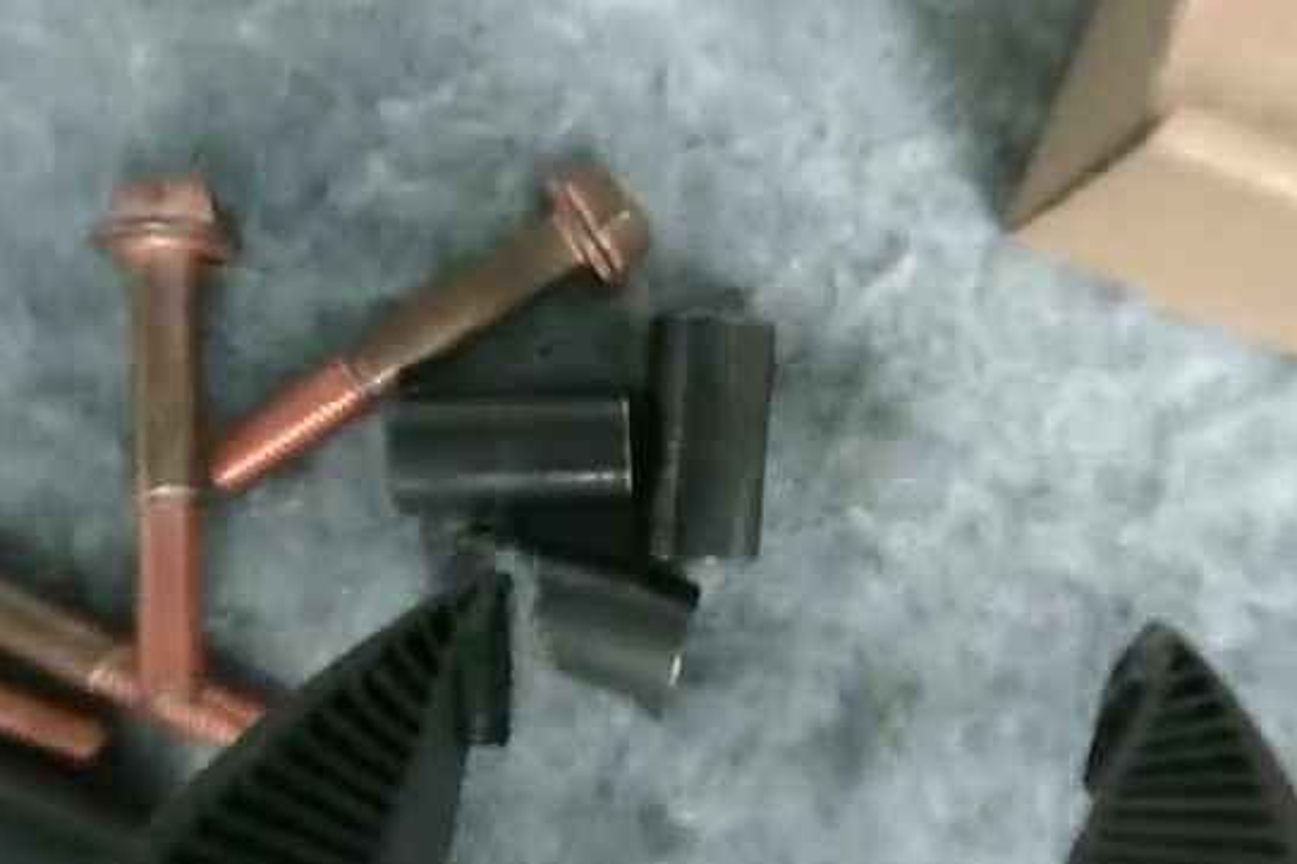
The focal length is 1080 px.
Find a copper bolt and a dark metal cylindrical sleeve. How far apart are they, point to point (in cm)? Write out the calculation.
Copper bolt: pixel (159, 233), depth ≈ 15.3 cm
Dark metal cylindrical sleeve: pixel (711, 360), depth ≈ 14.5 cm
Gap in the image plane ≈ 7.9 cm
Depth gap = 15.3 - 14.5 = 0.8 cm
Straight-line distance = sqrt(gap in the image plane^2 + depth gap^2) = sqrt(7.9^2 + 0.8^2) = 7.9 cm
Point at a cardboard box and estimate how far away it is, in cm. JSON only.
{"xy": [1180, 180], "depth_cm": 11.2}
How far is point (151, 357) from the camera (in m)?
0.153
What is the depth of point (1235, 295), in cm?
13.9
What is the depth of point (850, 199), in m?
0.158
